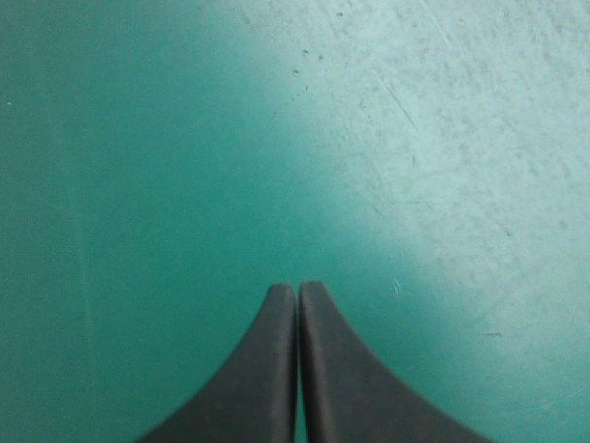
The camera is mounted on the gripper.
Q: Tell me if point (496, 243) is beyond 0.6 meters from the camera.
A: No
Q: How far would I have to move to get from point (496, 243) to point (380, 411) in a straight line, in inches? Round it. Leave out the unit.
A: 8
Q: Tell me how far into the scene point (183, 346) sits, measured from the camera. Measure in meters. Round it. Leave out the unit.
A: 0.28
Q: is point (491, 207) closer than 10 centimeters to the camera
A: No
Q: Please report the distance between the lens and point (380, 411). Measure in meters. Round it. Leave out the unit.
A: 0.07
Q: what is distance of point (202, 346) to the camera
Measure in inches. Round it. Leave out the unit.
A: 11
